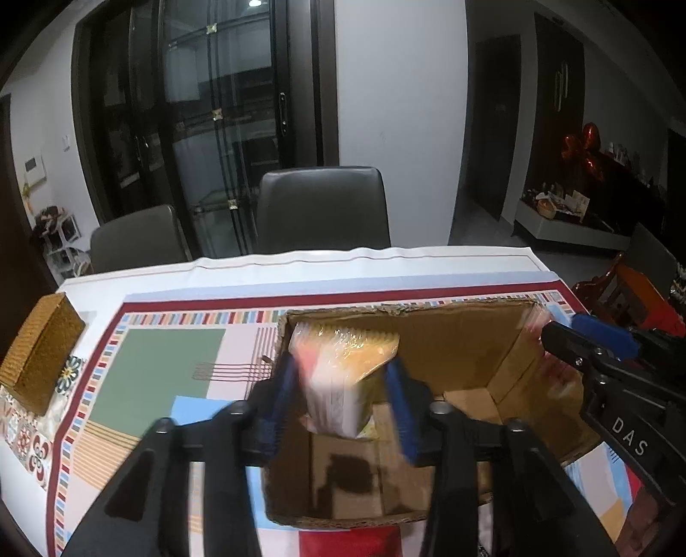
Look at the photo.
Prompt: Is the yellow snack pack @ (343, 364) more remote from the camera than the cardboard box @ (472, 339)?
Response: No.

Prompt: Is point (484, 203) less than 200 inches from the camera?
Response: Yes.

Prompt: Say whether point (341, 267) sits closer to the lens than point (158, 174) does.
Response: Yes.

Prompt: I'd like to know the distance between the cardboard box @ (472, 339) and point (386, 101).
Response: 43.0 inches.

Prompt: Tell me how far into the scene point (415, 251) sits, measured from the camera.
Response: 21.2 inches.

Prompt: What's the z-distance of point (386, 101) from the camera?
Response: 35.4 inches.

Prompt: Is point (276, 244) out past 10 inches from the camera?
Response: Yes.

